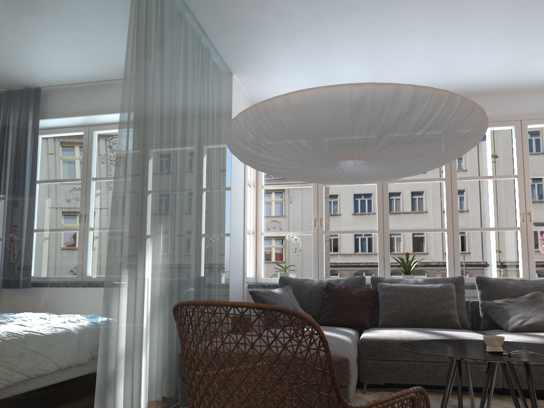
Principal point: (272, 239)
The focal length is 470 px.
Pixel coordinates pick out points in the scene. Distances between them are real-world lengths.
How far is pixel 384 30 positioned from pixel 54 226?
2972 mm

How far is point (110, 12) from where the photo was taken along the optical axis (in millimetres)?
2381

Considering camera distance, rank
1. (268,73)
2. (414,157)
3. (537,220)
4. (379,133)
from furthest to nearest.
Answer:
(537,220)
(268,73)
(414,157)
(379,133)

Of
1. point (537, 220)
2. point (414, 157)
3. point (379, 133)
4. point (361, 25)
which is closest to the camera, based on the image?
point (379, 133)

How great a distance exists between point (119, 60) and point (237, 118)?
0.70m

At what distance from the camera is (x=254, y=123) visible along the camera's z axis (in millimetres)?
2316

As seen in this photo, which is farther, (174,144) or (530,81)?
(530,81)

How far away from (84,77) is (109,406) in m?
1.57

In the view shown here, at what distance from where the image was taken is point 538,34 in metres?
3.76

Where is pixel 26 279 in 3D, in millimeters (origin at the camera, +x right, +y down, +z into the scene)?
(-925, 152, 1769)

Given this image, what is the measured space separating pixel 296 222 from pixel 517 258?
26831mm

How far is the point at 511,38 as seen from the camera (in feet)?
12.5

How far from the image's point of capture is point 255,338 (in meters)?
2.99

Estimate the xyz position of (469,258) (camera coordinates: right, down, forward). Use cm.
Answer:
(2262, 219, 5384)

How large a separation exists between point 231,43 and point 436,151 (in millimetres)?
2226

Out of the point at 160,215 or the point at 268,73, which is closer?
the point at 160,215

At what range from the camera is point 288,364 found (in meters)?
1.23

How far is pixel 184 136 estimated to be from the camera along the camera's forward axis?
3291mm

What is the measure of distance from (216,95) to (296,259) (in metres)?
59.1

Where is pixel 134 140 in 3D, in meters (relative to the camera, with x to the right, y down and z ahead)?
(-0.76, -0.55, 2.60)

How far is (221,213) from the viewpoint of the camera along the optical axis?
13.3ft

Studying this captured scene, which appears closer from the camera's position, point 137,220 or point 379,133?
point 379,133

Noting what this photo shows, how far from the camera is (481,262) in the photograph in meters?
53.1
